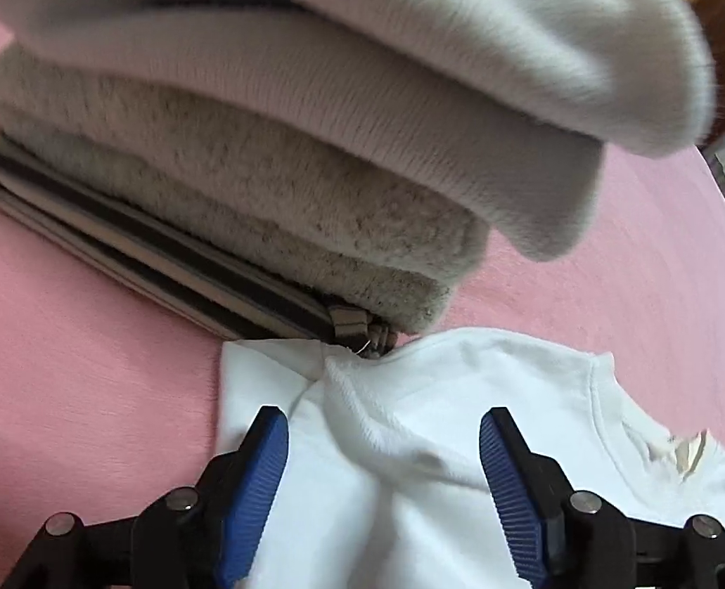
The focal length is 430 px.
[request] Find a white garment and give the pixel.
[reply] (429, 506)
